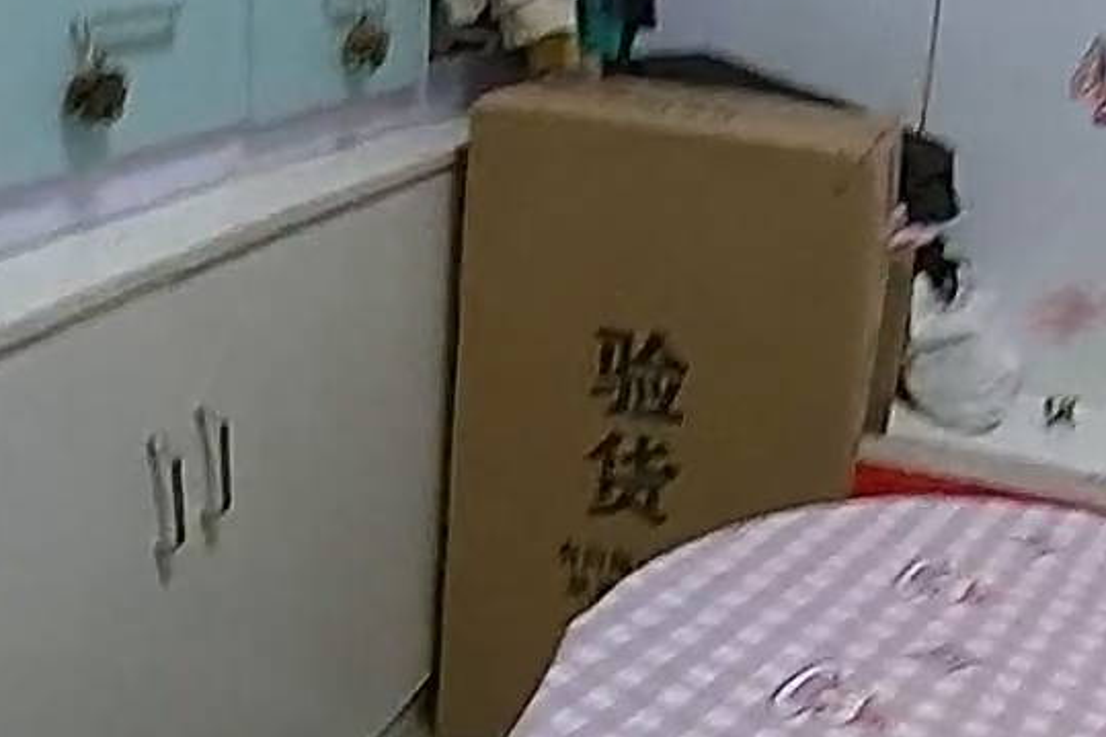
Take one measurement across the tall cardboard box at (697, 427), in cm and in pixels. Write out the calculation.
Actual span ≈ 45.5 cm
Edge pixels: (454, 409), (859, 440)
Span in the image = √((859 - 454)² + (440 - 409)²) = 406 px
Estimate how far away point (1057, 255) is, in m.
1.716
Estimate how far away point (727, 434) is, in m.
1.319
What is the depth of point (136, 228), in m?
1.004
